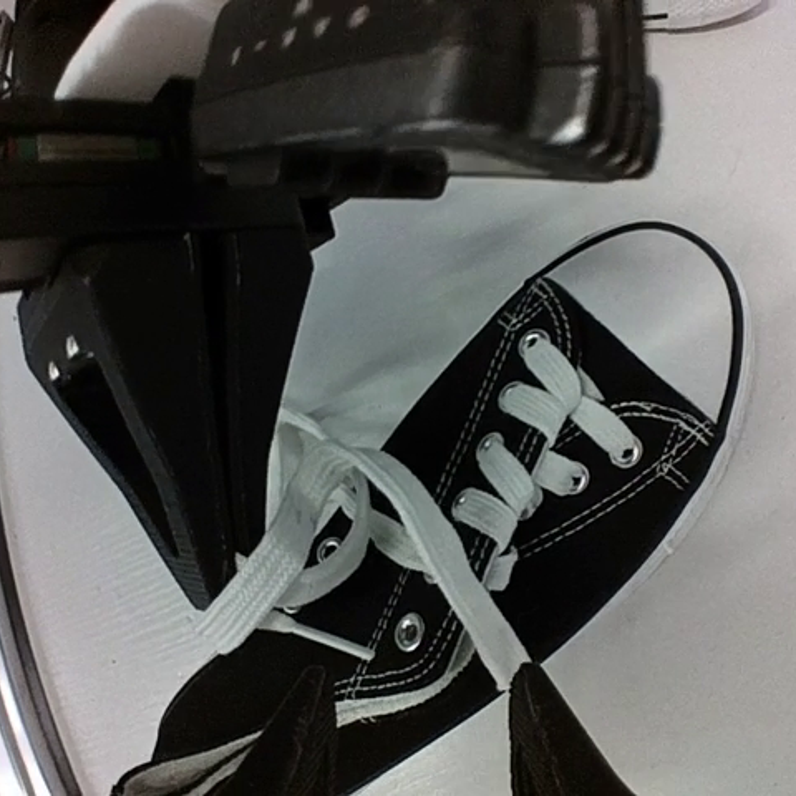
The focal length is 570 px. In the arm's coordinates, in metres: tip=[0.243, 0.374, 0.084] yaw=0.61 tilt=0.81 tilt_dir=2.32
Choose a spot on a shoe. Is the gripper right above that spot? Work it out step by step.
Shoe: pixel (589, 352)
Spot straight below the gripper: (453, 665)
Gap right in the image ~ 0.038 m
Gap up in the image ~ 0.081 m
Image right, in the arm's axes = (cos(yaw), sin(yaw)) = (cos(0.61), sin(0.61)) = (0.820, 0.573)
Image up, in the arm's axes = (-sin(yaw), cos(yaw)) = (-0.573, 0.820)
Move = gap right * image right + gap up * image up = 0.038 * (0.820, 0.573) + 0.081 * (-0.573, 0.820) = (-0.015, 0.088) m
Target = tip + move = (0.243, 0.374) + (-0.015, 0.088) = (0.228, 0.462) m
Length of the move = sqrt((-0.015)**2 + 0.088**2) = 0.089 m
Lined up (within 0.02 m)? 0.089 >= 0.02, so no
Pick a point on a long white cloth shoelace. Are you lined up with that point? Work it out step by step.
Long white cloth shoelace: pixel (272, 581)
Spot straight below the gripper: (453, 665)
Gap right in the image ~ -0.035 m
Gap up in the image ~ 0.018 m
Image right, in the arm's axes = (cos(yaw), sin(yaw)) = (cos(0.61), sin(0.61)) = (0.820, 0.573)
Image up, in the arm's axes = (-sin(yaw), cos(yaw)) = (-0.573, 0.820)
Move = gap right * image right + gap up * image up = -0.035 * (0.820, 0.573) + 0.018 * (-0.573, 0.820) = (-0.039, -0.005) m
Target = tip + move = (0.243, 0.374) + (-0.039, -0.005) = (0.204, 0.369) m
Length of the move = sqrt((-0.039)**2 + (-0.005)**2) = 0.039 m
Lined up (within 0.02 m)? 0.039 >= 0.02, so no
